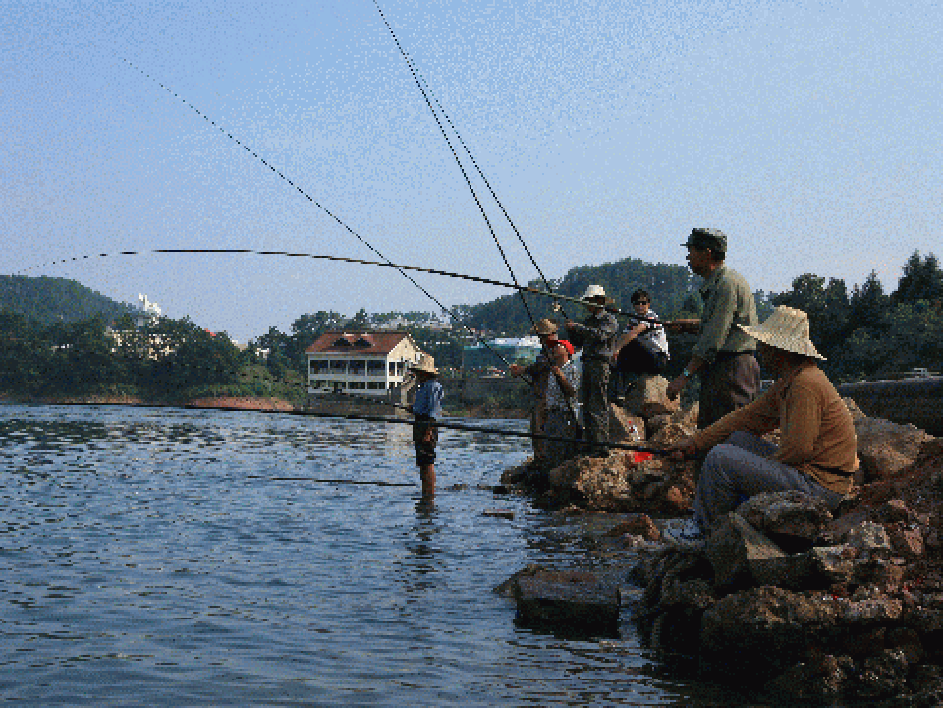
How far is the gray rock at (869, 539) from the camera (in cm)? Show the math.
Opposite edges: (846, 540), (890, 541)
Actual span ≈ 21.9 cm
Span in the image = sqrt((890 - 846)^2 + (541 - 540)^2) = 44 px
Focal length ≈ 1050 px
Distance from the camera = focal length * actual span / span in the image = 1050 * 21.9 / 44 = 522.6 cm
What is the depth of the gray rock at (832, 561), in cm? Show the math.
Opposite edges: (809, 554), (855, 554)
Actual span ≈ 23.1 cm
Span in the image = 855 - 809 = 46 px
Distance from the camera = focal length * actual span / span in the image = 1050 * 23.1 / 46 = 527.3 cm
